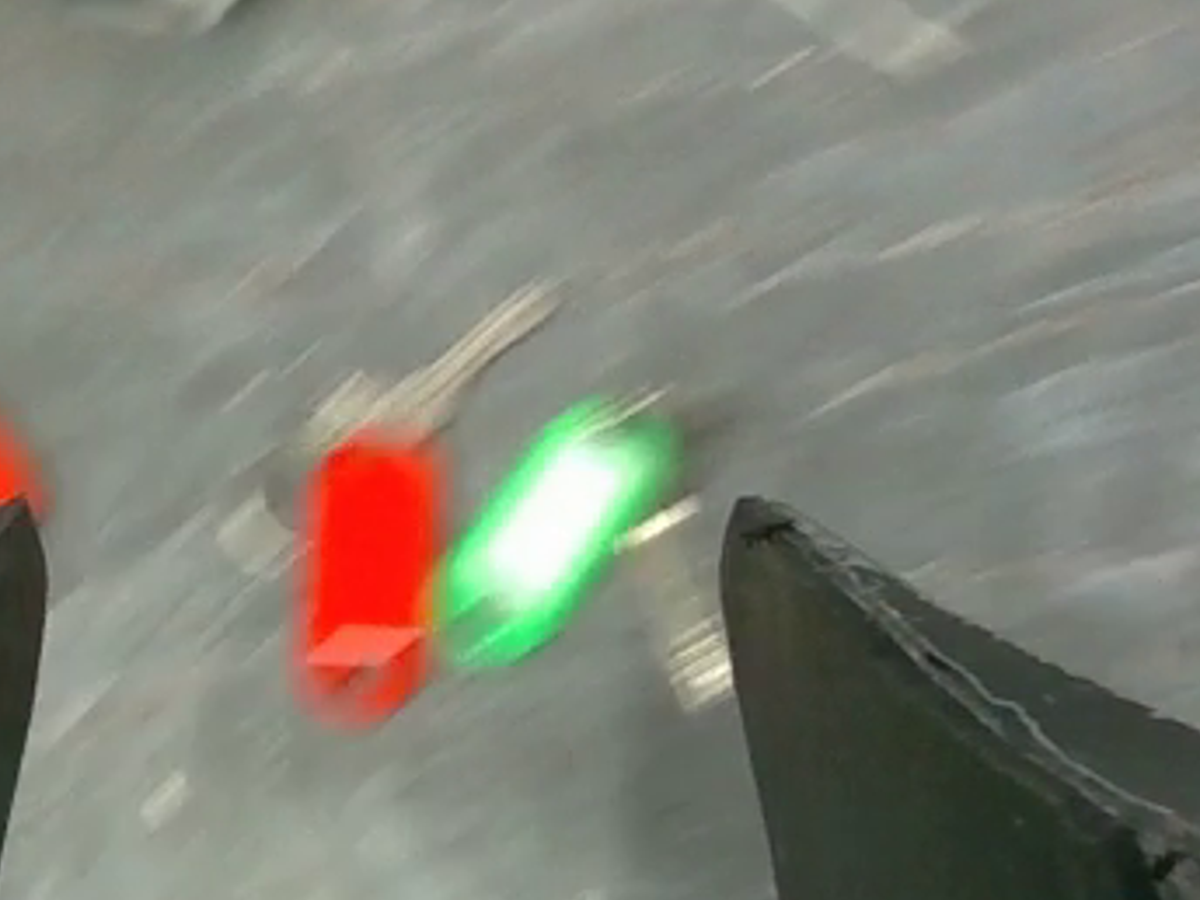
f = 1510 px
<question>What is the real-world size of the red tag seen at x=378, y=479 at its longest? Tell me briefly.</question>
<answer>Measured end to end, the red tag seen at x=378, y=479 is approximately 4.9 cm.</answer>
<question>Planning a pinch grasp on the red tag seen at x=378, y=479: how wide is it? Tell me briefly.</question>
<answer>The true width of the red tag seen at x=378, y=479 is 2.1 cm.</answer>
